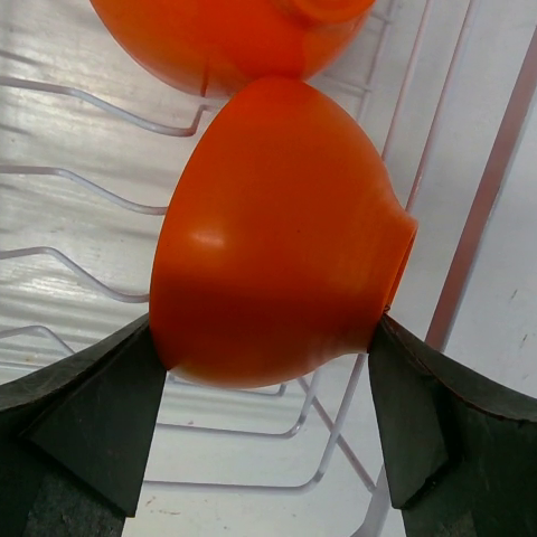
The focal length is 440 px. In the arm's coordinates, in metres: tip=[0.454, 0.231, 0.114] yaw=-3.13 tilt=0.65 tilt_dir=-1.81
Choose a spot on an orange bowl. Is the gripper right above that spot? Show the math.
Orange bowl: pixel (288, 235)
Spot straight below the gripper: (267, 320)
Offset right in the image ≈ 0.002 m
Offset up in the image ≈ 0.034 m
Image right, in the arm's axes = (cos(yaw), sin(yaw)) = (cos(-3.13), sin(-3.13)) = (-1.000, -0.012)
Image up, in the arm's axes = (-sin(yaw), cos(yaw)) = (0.012, -1.000)
Move = offset right × image right + offset up × image up = 0.002 × (-1.000, -0.012) + 0.034 × (0.012, -1.000) = (-0.002, -0.034) m
Goal = tip + move = (0.454, 0.231) + (-0.002, -0.034) = (0.452, 0.197) m
Length of the move = √((-0.002)² + (-0.034)²) = 0.034 m
Lined up (within 0.02 m)? 0.034 ≥ 0.02, so no
